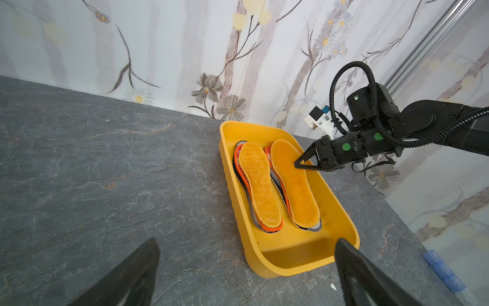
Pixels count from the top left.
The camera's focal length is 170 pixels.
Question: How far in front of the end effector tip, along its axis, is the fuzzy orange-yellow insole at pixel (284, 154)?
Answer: 34.9 centimeters.

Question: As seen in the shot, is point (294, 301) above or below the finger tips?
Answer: Below.

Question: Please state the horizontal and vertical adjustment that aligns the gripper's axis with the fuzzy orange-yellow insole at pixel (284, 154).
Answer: Right 9.7 centimeters, down 13.1 centimeters.

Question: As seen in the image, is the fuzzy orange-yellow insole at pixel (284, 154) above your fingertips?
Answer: Yes.

